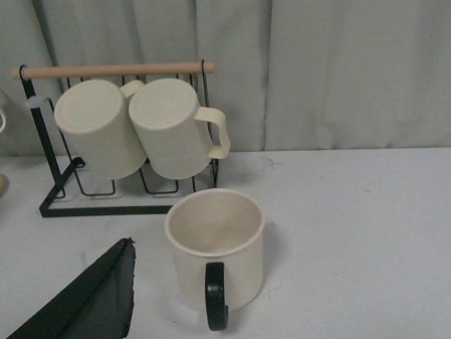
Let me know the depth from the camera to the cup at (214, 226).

43.2 centimetres

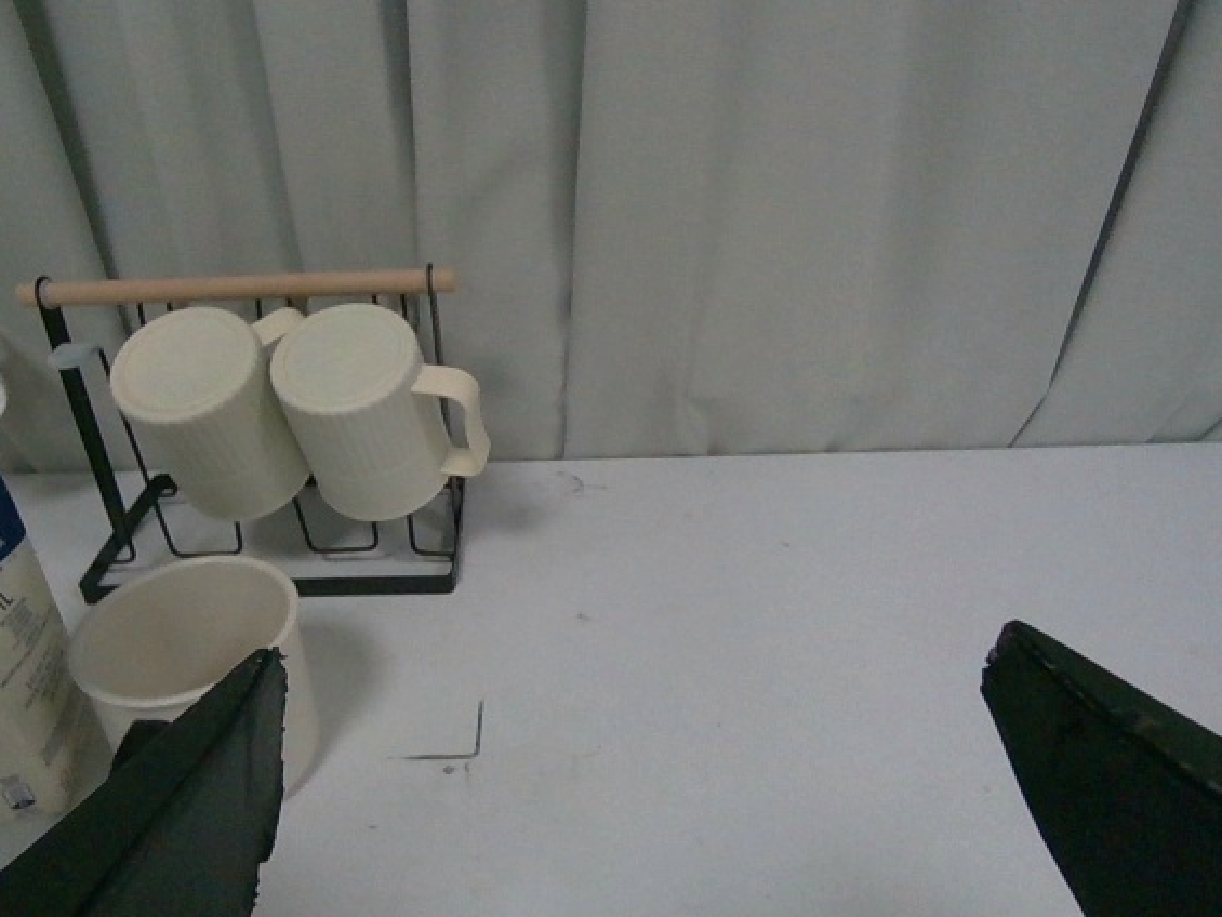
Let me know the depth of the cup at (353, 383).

41.4 centimetres

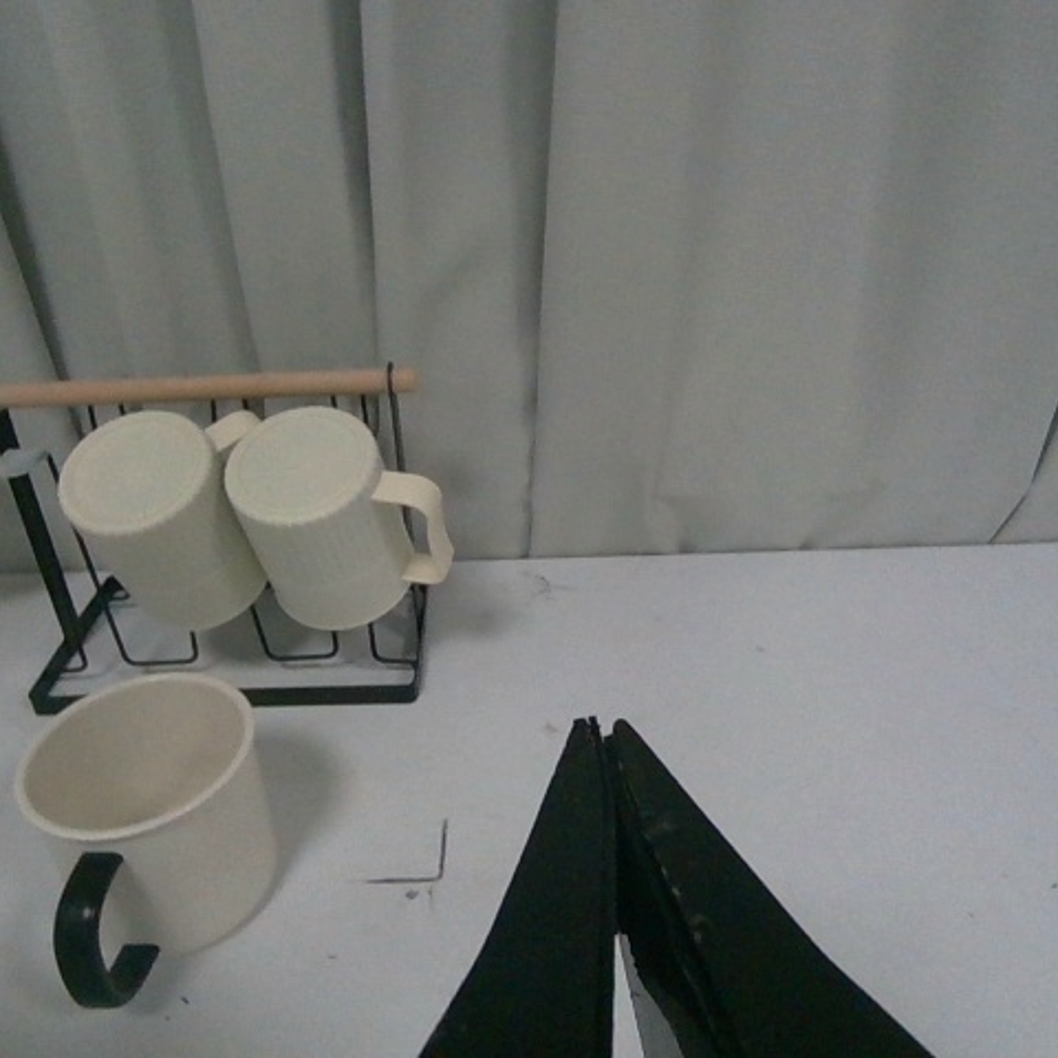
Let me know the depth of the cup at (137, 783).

40.8 centimetres

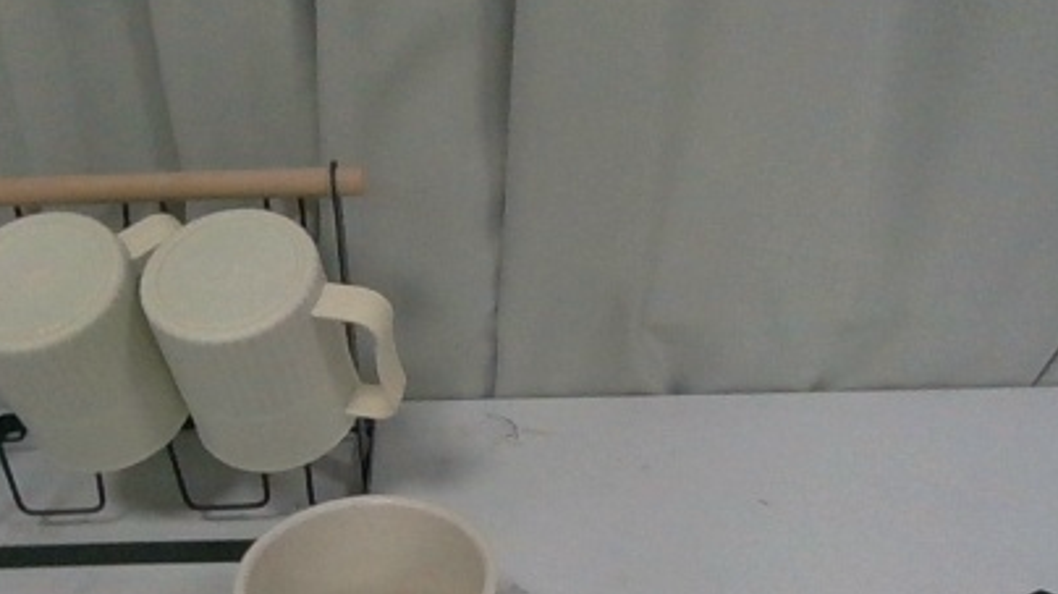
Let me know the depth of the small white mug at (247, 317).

41.1 centimetres

